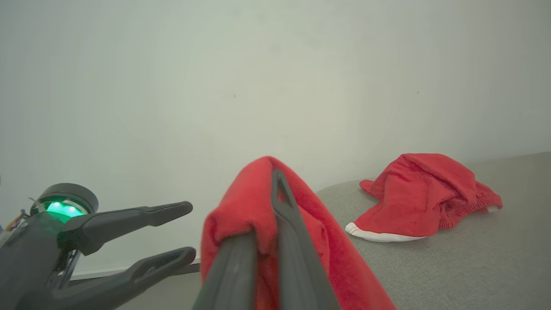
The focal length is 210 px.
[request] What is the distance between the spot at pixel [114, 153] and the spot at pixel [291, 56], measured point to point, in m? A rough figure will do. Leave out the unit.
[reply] 0.54
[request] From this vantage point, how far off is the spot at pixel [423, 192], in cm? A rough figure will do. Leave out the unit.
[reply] 32
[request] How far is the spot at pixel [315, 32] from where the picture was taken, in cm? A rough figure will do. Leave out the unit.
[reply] 51
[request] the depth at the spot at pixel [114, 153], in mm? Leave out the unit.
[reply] 561
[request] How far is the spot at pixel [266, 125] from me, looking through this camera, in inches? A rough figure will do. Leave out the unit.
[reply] 23
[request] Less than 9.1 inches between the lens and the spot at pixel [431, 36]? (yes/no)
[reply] No
